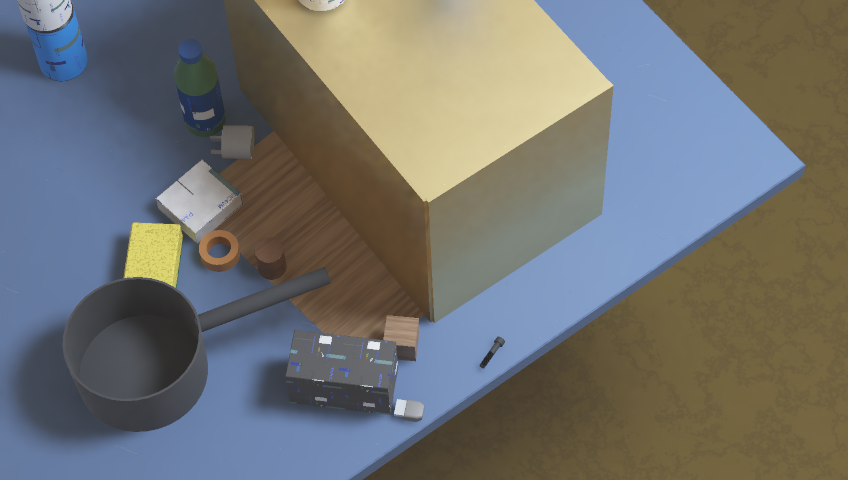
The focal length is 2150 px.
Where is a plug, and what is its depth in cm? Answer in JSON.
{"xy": [409, 410], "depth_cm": 265.4}
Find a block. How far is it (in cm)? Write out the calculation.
Pixel: (403, 335)
Edges: (398, 359), (404, 317)
Apparent span = √((404 − 398)² + (359 − 317)²) = 42 px
Physical span ≈ 5.3 cm
Distance from the camera = focal length × physical span ÷ apparent span = 2150 × 5.3 ÷ 42 = 271.3 cm
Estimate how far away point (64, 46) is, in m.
2.857
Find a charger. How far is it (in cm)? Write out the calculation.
Pixel: (235, 142)
Edges: (232, 125), (232, 158)
Apparent span = 158 − 125 = 33 px
Physical span ≈ 4.4 cm
Distance from the camera = focal length × physical span ÷ apparent span = 2150 × 4.4 ÷ 33 = 286.7 cm
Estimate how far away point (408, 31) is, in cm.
258.4
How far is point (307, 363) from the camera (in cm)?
262.0
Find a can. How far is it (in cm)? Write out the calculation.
Pixel: (60, 50)
Edges: (35, 52), (81, 38)
Apparent span = √((81 − 35)² + (52 − 38)²) = 48 px
Physical span ≈ 6.5 cm
Distance from the camera = focal length × physical span ÷ apparent span = 2150 × 6.5 ÷ 48 = 291.1 cm
